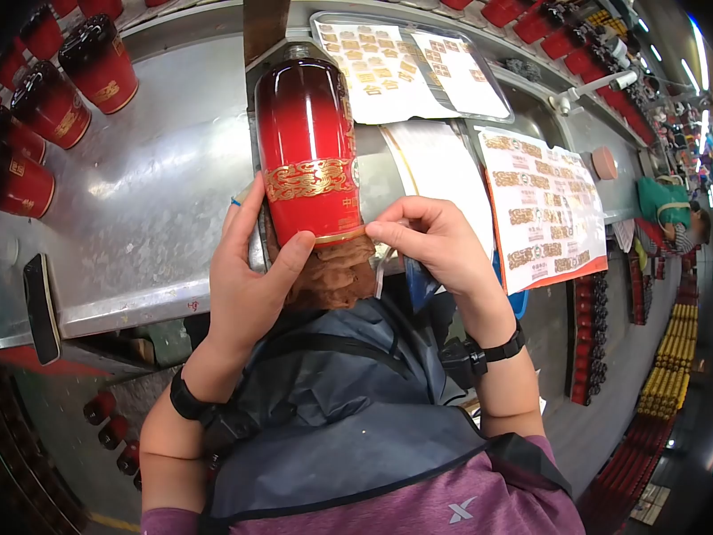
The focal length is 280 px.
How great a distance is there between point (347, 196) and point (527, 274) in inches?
14.34

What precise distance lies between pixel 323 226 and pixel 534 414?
14.13 inches

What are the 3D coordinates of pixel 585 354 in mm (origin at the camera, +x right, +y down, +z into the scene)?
(1587, 600, 1335)

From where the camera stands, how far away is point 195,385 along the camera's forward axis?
207mm

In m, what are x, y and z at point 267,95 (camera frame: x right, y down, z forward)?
(-0.074, -0.144, 0.189)

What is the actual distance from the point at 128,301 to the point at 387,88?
1.492 ft

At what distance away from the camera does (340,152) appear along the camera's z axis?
0.697 feet

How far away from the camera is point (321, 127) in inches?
8.00

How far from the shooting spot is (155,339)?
0.768 metres

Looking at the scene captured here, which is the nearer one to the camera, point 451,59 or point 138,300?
point 138,300

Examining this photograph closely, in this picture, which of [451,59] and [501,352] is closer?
[501,352]

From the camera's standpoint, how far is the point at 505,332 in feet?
0.815

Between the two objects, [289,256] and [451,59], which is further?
[451,59]

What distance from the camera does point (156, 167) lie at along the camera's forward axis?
0.259 meters

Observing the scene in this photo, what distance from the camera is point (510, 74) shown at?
0.470m

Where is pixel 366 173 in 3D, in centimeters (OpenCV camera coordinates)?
(1.3, -12.3, 34.4)

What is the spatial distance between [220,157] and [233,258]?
0.165 meters

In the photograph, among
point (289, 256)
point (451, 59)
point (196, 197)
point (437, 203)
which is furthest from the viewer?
point (451, 59)

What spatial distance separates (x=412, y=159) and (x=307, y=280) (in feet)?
0.741

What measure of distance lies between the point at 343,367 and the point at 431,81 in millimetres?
462

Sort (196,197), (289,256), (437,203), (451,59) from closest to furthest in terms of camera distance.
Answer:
1. (289,256)
2. (437,203)
3. (196,197)
4. (451,59)

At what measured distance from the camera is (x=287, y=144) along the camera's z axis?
0.203 metres

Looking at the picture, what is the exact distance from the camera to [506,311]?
0.788ft
